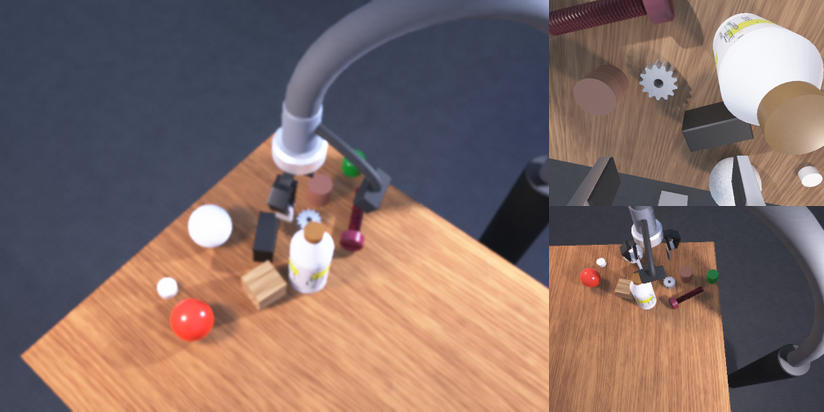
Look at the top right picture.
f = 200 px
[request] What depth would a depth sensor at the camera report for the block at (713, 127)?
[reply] 203 millimetres
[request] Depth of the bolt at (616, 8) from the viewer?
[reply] 169 millimetres
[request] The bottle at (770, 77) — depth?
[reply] 91 millimetres
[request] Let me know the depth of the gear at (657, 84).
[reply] 219 millimetres
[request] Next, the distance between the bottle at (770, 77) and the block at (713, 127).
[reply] 119 millimetres
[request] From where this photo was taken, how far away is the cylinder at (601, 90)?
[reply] 196 millimetres
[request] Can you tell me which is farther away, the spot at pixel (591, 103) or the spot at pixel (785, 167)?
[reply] the spot at pixel (785, 167)
